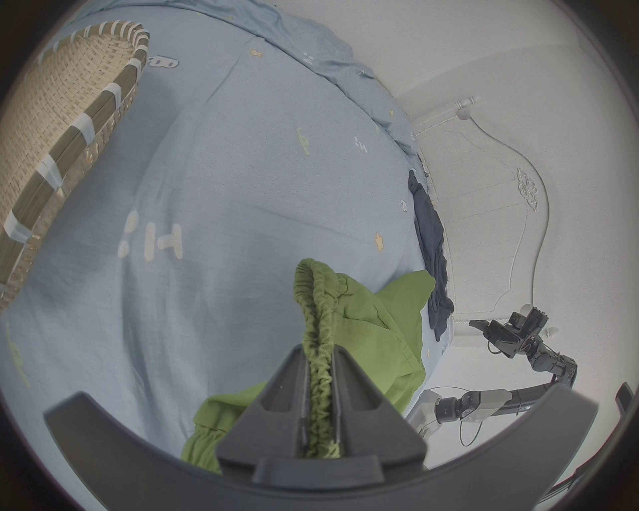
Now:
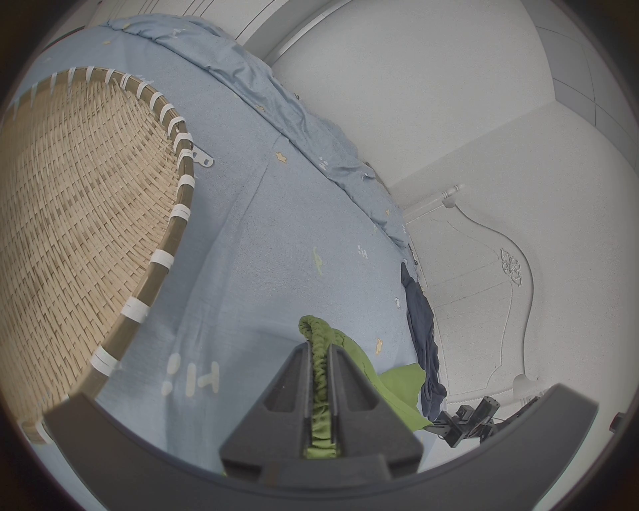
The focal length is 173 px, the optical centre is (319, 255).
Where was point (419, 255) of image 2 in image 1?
[430, 168]
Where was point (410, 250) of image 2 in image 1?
[419, 161]
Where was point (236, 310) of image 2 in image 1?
[202, 175]
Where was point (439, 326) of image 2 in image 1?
[449, 242]
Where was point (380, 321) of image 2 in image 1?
[383, 216]
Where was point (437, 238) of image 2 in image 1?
[449, 151]
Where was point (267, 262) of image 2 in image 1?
[239, 134]
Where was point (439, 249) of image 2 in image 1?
[451, 162]
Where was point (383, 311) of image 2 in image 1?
[386, 208]
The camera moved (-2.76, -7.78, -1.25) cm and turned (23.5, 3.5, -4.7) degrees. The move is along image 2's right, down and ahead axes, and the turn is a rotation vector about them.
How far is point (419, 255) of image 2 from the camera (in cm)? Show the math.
In image 1: (430, 168)
Lens distortion: too large to triangulate
Depth by eye: about 107.7 cm
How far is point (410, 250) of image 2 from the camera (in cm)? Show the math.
In image 1: (419, 161)
Lens distortion: too large to triangulate
Depth by eye: about 105.3 cm
